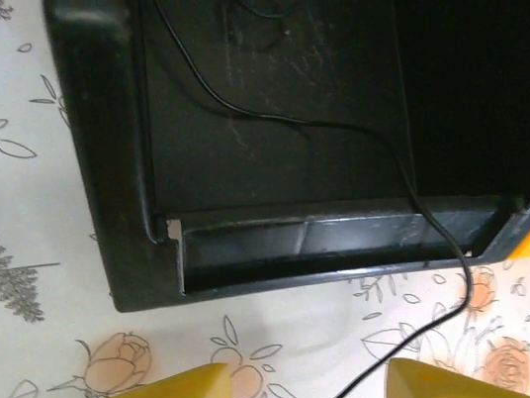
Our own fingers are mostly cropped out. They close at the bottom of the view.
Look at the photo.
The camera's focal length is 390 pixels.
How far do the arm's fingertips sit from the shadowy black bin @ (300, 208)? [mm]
Estimated at 42 millimeters.

